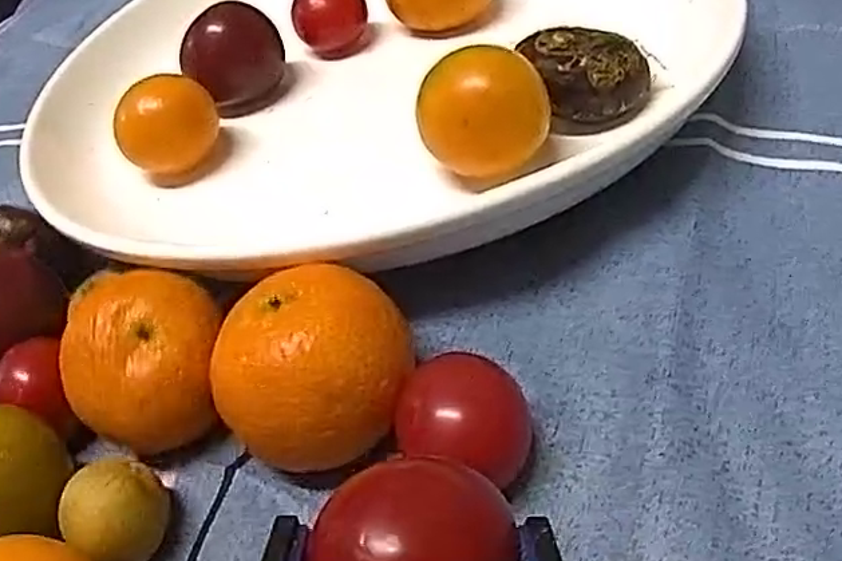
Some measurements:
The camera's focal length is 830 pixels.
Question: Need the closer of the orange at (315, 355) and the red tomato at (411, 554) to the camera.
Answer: The red tomato

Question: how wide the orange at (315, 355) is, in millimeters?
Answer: 40 mm

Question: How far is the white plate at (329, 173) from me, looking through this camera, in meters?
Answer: 0.253 m

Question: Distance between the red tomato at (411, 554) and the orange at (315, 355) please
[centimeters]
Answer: 6.6 cm

